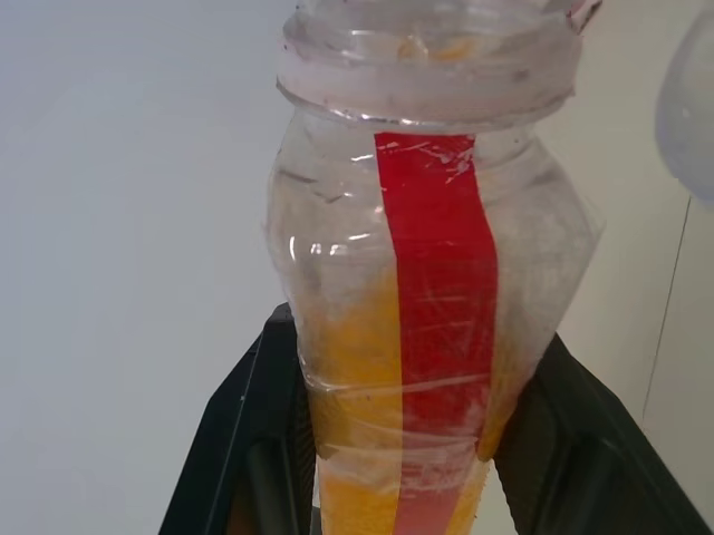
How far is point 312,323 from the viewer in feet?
0.207

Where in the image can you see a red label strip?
(436,290)

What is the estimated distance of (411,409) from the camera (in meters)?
0.062

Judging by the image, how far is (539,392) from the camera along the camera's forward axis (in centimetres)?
6.7

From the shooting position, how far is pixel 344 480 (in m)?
0.075

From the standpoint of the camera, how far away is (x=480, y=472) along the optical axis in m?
0.074

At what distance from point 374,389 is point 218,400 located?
24 mm

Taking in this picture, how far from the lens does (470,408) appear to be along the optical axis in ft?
0.209

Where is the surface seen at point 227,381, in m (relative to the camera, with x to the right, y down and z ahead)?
(-0.021, 0.017, 0.068)

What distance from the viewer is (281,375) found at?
6.9 cm

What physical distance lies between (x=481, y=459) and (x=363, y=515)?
2.4cm

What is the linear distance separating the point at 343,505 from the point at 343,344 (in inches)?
1.47

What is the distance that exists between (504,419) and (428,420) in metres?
0.016

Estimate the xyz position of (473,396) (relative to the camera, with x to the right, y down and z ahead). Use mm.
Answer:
(16, 18, 63)

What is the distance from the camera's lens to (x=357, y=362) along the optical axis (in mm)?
61
